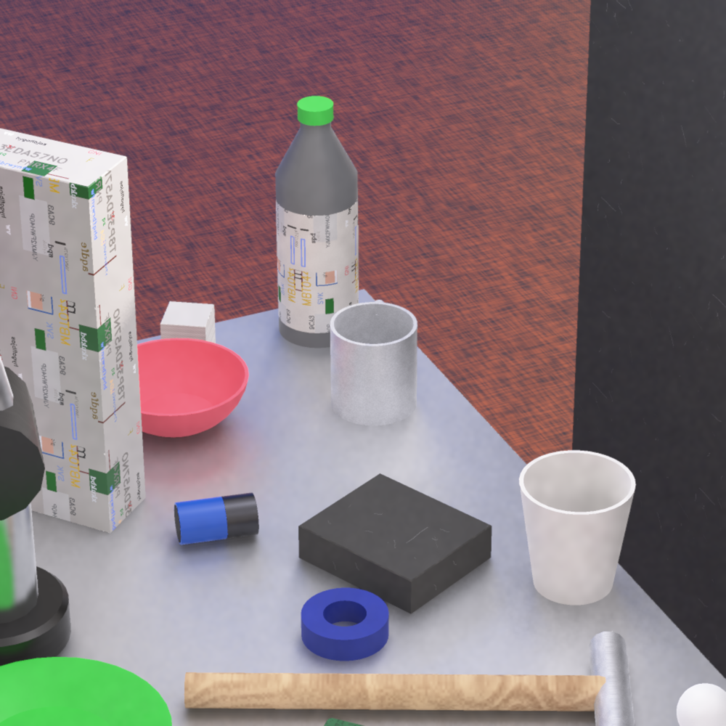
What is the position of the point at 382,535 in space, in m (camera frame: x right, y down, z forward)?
(0.015, 0.130, 2.041)

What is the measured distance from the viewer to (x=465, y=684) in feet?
6.215

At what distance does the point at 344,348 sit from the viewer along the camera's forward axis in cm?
220.3

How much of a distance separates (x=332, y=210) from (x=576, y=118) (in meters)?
1.884

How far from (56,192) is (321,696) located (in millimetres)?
411

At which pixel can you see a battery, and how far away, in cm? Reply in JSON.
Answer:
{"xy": [216, 518], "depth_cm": 207.0}

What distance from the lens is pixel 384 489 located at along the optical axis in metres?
2.094

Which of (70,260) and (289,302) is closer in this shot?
(70,260)

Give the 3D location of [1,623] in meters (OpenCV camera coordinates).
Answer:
(-0.259, 0.187, 1.941)

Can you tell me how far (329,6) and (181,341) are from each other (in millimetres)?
2282

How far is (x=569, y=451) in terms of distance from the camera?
202.9 centimetres

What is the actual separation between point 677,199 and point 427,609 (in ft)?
1.657

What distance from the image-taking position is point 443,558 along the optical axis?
2.015 m

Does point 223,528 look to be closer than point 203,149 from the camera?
Yes

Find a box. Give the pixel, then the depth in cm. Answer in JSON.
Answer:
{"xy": [395, 542], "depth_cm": 203.2}

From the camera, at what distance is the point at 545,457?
2024mm

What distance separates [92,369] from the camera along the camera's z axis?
202.5 cm

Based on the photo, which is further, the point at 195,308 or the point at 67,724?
the point at 195,308

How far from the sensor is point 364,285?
366.8cm
